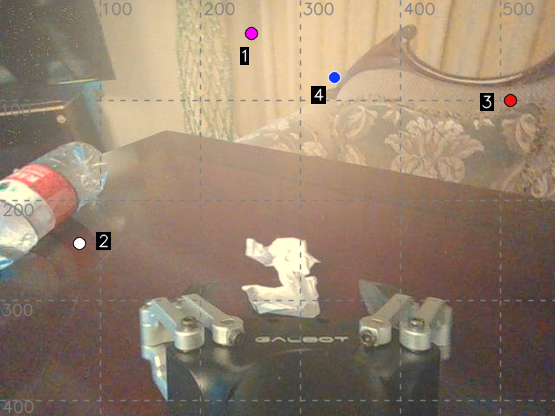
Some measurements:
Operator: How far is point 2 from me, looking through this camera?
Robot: 1.0 ft
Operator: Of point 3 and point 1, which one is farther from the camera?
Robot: point 1
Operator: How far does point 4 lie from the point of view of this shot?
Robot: 6.9 ft
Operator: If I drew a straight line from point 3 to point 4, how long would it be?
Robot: 3.7 ft
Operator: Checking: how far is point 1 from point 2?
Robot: 7.5 ft
